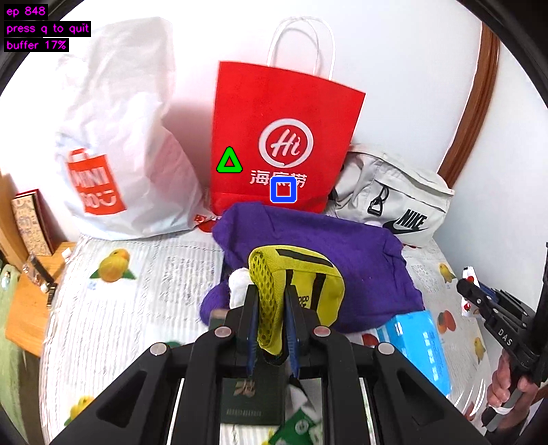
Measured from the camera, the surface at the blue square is 0.365 m away.
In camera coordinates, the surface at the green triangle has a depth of 0.309 m.
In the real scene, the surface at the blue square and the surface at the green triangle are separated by 0.110 m, point to point.
